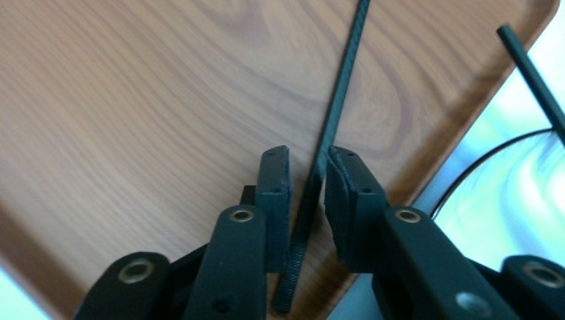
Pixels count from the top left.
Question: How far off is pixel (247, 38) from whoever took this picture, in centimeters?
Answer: Pixel (247, 38) sits about 12.5 cm away.

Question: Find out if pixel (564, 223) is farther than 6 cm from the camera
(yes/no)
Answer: Yes

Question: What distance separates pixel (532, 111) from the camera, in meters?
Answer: It's 0.146 m away.

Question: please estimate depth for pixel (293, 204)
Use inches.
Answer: Maybe 4.5 in.

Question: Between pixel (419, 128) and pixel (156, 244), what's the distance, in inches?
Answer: approx 4.6 in

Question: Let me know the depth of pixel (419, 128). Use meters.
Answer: 0.129 m from the camera.

